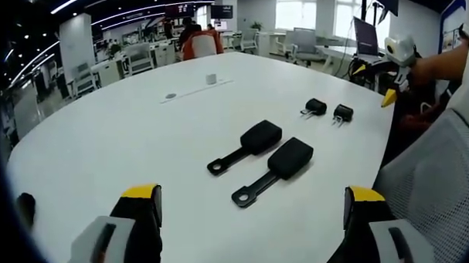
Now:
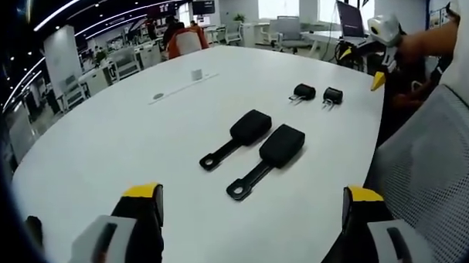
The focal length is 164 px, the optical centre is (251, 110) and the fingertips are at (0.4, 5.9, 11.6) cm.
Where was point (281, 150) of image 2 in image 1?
[289, 162]
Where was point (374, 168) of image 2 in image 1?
[377, 187]
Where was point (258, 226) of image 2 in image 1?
[260, 234]
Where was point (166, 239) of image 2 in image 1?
[164, 239]
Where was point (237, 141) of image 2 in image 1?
[246, 149]
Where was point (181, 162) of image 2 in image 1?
[189, 165]
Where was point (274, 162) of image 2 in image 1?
[281, 173]
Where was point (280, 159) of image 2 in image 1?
[287, 171]
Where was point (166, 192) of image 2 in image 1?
[165, 193]
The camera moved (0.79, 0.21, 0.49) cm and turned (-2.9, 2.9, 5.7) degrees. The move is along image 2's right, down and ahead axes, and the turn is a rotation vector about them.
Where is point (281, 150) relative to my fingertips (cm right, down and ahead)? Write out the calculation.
Same point in image 1: (289, 162)
Lens distortion: small
Corrected for the turn = (289, 162) rotated by (2.9, -2.9, -5.7) degrees = (284, 149)
Parallax in x = 284 - 281 = 3 px, too small to triangulate
Estimated depth ≈ 24.5 cm
Right of the camera ≈ 4.7 cm
Down from the camera ≈ 6.1 cm
From the fingertips = (right, down, depth) - fingertips = (4.7, 6.1, 24.5) - (0.4, 5.9, 11.6) = (4.3, 0.2, 12.9) cm
Is that point where the fingertips would close? no
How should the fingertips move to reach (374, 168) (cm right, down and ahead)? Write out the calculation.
Same point in image 1: (377, 187)
Lens distortion: too large to triangulate
Estimated depth ≈ 22.5 cm
Right of the camera ≈ 22.6 cm
Down from the camera ≈ 10.7 cm
From the fingertips = (right, down, depth) - fingertips = (22.6, 10.7, 22.5) - (0.4, 5.9, 11.6) = (22.2, 4.8, 10.9) cm
Is that point where the fingertips would close? no
